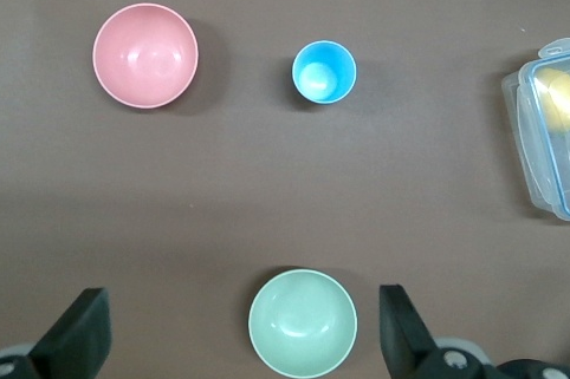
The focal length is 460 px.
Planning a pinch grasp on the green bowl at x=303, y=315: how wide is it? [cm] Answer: 13.8 cm
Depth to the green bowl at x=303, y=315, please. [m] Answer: 0.614 m
